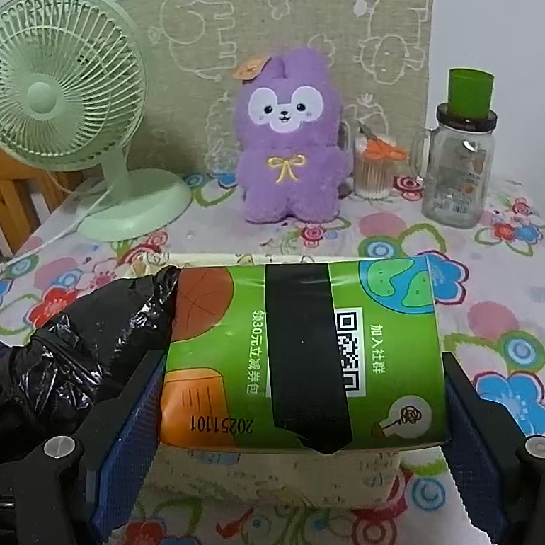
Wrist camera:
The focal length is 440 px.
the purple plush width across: 12.3 cm
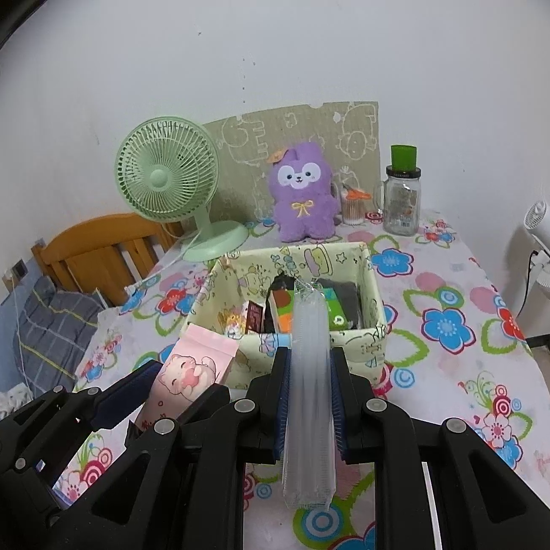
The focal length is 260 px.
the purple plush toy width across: 12.4 cm
